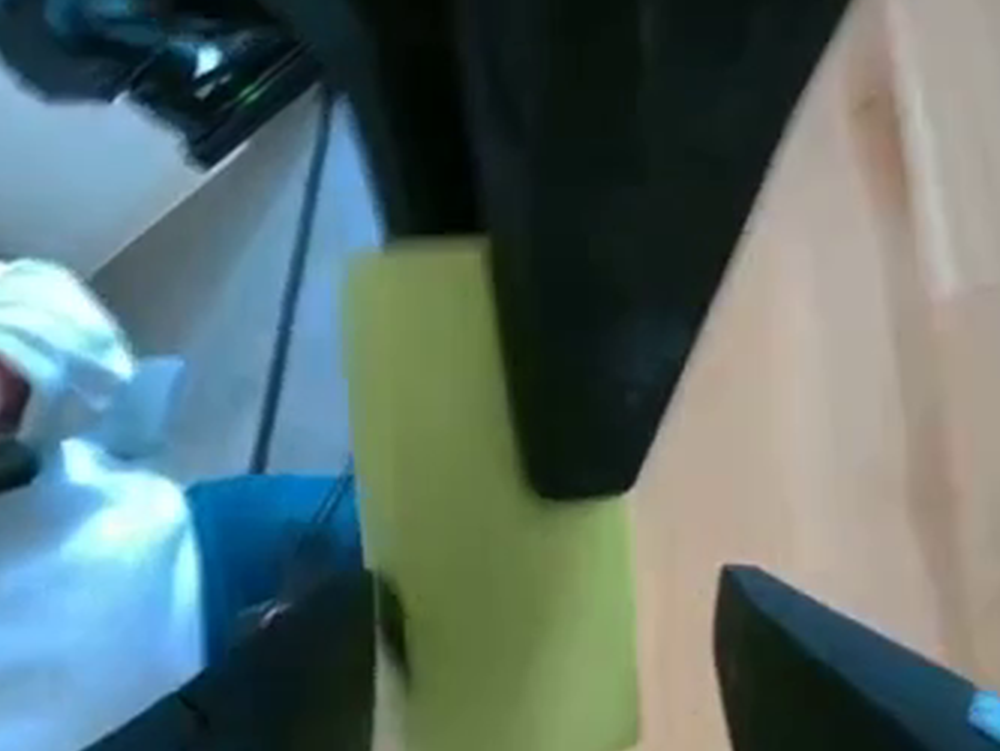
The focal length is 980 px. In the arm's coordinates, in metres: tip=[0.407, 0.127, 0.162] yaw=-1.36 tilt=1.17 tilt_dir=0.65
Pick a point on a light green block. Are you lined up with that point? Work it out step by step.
Light green block: at (500, 563)
Going straight down, the gripper lands at: (557, 605)
Gap right in the picture ≈ 0.002 m
Gap up in the picture ≈ 0.000 m
Picture right, in the arm's axes = (cos(yaw), sin(yaw)) = (cos(-1.36), sin(-1.36)) = (0.209, -0.978)
Picture up, in the arm's axes = (-sin(yaw), cos(yaw)) = (0.978, 0.209)
Move = gap right × picture right + gap up × picture up = 0.002 × (0.209, -0.978) + 0.000 × (0.978, 0.209) = (0.000, -0.002) m
Target = tip + move = (0.407, 0.127) + (0.000, -0.002) = (0.407, 0.125) m
Distance to move = √(0.000² + (-0.002)²) = 0.002 m
Lined up (within 0.02 m)? 0.002 < 0.02, so yes
